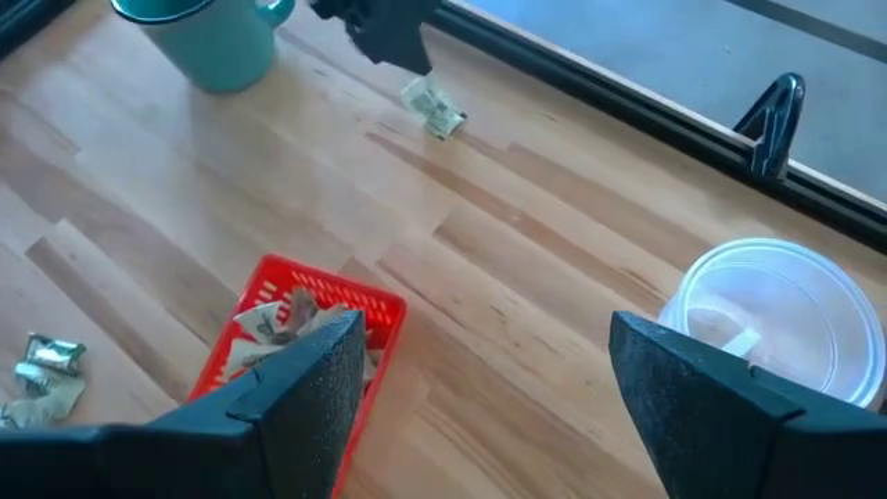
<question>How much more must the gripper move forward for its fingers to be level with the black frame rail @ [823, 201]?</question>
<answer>~24.2 cm</answer>
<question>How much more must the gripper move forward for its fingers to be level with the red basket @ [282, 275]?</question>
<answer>~20.8 cm</answer>
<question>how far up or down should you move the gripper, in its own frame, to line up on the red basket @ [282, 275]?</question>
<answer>down: 7.8 cm</answer>
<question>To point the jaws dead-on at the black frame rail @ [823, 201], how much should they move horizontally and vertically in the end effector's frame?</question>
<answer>right: 27.6 cm / down: 3.0 cm</answer>
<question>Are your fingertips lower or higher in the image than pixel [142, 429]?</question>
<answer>higher</answer>
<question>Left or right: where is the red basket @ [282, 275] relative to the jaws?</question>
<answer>left</answer>
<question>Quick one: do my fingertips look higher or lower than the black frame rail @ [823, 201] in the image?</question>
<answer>lower</answer>
